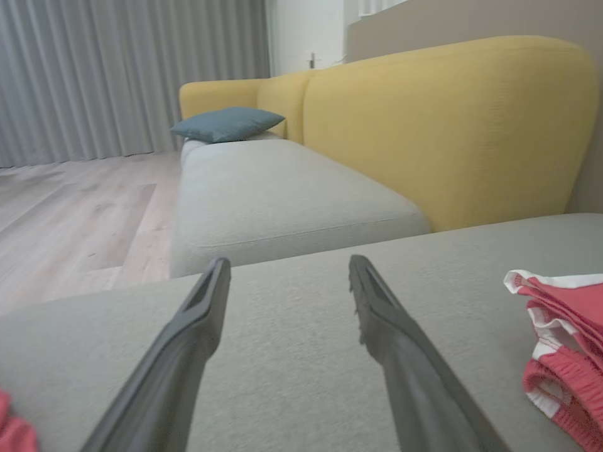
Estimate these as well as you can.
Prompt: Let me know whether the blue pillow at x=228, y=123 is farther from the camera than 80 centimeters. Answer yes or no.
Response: Yes.

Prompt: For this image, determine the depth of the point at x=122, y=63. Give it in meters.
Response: Approximately 3.001 meters.

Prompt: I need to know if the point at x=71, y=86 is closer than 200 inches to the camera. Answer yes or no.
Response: Yes.

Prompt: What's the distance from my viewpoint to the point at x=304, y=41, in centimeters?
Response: The camera is 229.7 centimeters from the point at x=304, y=41.

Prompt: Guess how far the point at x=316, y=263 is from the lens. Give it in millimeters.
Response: Its depth is about 418 millimeters.

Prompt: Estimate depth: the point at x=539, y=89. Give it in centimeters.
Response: Somewhere near 57.2 centimeters.

